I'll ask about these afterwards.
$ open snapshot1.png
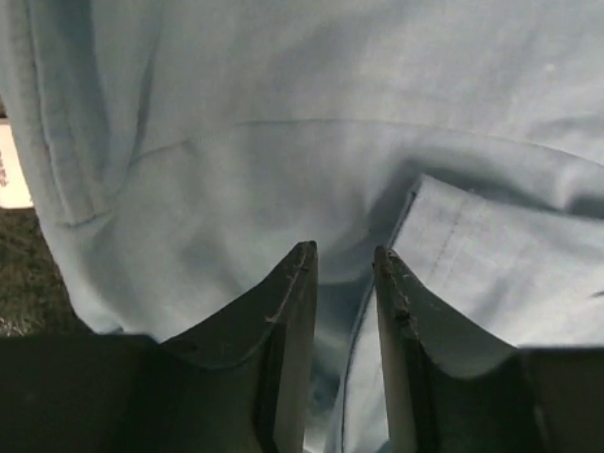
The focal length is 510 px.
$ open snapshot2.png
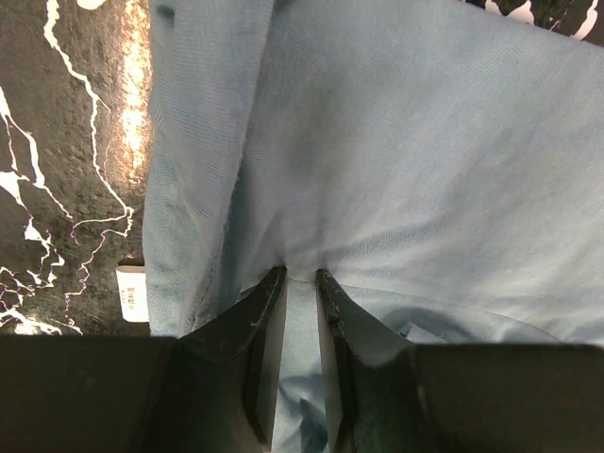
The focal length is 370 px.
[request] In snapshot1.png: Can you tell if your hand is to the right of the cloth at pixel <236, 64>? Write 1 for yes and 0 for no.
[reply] 1
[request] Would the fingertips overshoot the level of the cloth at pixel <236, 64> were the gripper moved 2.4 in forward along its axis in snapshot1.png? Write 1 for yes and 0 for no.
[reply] 1
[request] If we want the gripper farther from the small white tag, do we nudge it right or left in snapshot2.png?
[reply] Right
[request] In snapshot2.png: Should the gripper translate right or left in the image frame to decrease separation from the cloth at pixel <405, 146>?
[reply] Right
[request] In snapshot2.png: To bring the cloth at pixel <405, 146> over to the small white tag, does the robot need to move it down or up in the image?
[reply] Down
